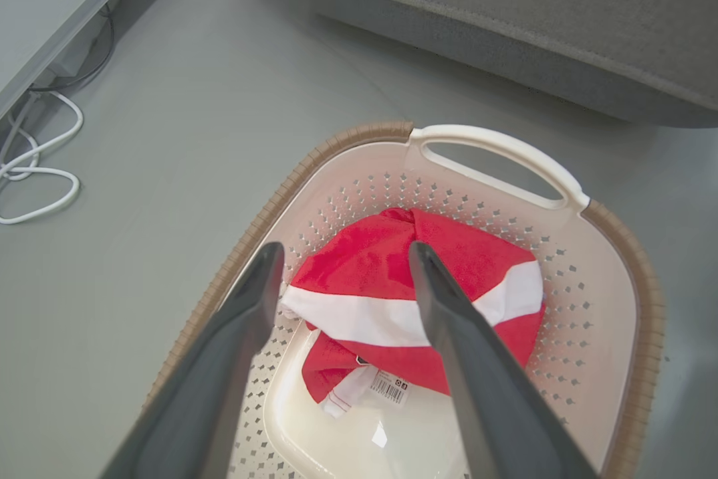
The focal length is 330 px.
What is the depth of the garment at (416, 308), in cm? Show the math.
Real span ≈ 14.9 cm
Endpoints: (389, 208), (440, 392)
Span in the image = √((440 − 389)² + (392 − 208)²) = 191 px
Distance from the camera = focal length × real span ÷ span in the image = 330 × 14.9 ÷ 191 = 25.7 cm
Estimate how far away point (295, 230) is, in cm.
24.9
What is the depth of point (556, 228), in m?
0.215
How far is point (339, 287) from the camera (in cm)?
26.6
